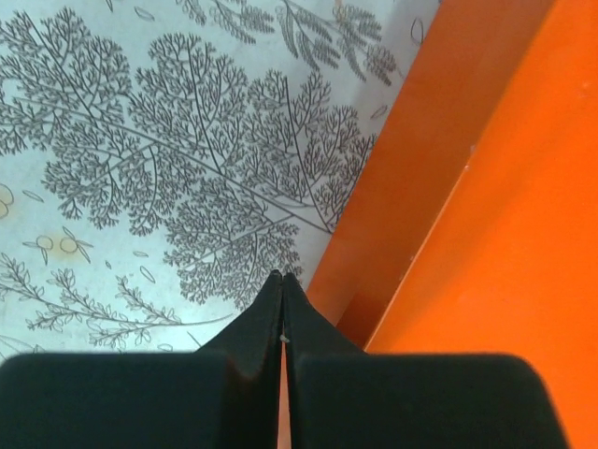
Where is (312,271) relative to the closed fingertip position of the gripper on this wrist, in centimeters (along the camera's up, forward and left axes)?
(-0.1, 3.3, -1.1)

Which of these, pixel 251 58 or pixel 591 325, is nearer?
pixel 251 58

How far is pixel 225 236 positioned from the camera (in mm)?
169

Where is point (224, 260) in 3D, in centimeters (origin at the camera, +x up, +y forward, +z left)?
(-1.6, 17.3, 3.2)

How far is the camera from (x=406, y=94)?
0.152 m

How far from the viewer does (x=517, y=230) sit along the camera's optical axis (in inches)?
7.14

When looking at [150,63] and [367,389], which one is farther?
[150,63]

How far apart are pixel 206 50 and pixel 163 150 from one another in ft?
0.130

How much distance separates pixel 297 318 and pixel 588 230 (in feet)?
0.530

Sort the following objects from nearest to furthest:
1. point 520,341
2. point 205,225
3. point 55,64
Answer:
point 55,64 < point 205,225 < point 520,341

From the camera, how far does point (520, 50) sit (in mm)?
108

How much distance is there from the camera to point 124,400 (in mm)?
30

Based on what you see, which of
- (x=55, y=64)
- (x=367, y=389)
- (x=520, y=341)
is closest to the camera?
(x=367, y=389)

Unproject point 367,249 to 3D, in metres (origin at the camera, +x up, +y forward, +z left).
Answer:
(-0.009, 0.144, -0.024)

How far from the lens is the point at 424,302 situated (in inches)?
7.27

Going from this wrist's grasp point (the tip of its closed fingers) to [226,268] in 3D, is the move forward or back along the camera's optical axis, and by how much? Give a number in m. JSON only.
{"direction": "forward", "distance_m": 0.026}

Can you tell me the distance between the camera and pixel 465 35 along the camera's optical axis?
0.132 meters

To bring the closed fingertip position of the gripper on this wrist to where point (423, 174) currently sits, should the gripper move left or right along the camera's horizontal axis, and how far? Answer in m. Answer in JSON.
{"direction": "right", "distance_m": 0.045}

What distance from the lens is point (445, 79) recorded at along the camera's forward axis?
0.133 meters

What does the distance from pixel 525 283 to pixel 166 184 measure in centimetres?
16.9

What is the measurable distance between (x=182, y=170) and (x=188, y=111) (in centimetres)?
2.3

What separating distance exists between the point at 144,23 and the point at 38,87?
0.044m

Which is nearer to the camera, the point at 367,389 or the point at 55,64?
the point at 367,389

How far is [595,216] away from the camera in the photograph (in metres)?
0.184

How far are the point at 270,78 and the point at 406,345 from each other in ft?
0.441

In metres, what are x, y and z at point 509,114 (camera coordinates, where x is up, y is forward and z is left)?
(0.044, 0.161, -0.084)

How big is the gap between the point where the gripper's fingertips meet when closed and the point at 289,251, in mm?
29
